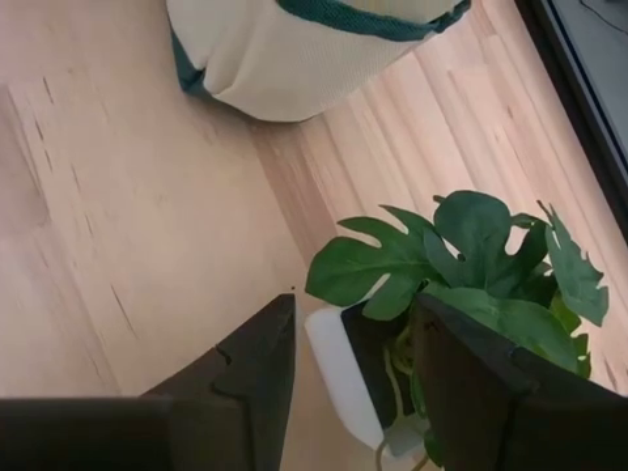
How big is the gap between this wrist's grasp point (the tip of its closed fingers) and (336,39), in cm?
11.1

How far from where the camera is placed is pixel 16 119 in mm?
203

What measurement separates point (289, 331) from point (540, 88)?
1.181 ft

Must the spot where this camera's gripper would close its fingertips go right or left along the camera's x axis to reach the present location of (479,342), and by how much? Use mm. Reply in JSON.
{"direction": "right", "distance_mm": 19}

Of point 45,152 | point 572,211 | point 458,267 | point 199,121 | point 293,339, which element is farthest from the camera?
point 572,211

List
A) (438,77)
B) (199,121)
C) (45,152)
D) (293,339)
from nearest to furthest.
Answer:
(293,339), (45,152), (199,121), (438,77)

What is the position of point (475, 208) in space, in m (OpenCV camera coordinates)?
(0.059, -0.010, 0.155)

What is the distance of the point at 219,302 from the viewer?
220 millimetres

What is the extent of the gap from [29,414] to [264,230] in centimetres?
20.4

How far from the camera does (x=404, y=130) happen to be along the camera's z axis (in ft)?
0.953

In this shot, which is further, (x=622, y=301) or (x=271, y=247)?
(x=622, y=301)

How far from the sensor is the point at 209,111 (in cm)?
24.1

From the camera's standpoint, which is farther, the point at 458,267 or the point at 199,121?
the point at 199,121

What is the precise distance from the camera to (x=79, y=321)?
0.641 feet

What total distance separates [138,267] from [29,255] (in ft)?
0.153

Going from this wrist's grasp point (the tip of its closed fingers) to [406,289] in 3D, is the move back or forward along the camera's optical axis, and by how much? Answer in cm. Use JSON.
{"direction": "forward", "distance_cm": 2.7}

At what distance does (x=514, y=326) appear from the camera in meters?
0.127

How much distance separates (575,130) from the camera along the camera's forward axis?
0.359 metres

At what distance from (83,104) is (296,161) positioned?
0.116m

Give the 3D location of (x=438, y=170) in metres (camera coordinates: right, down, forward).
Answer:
(0.086, -0.045, 0.294)

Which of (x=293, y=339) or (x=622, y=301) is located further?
(x=622, y=301)

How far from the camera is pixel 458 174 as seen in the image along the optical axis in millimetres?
300

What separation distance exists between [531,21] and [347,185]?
0.243 metres

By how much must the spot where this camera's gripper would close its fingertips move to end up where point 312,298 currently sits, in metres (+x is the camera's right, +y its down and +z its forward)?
(-0.012, 0.016, 0.129)

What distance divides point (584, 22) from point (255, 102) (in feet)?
7.215

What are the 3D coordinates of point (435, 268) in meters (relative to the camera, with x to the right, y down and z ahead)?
(0.040, 0.011, 0.141)

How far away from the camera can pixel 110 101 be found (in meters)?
0.221
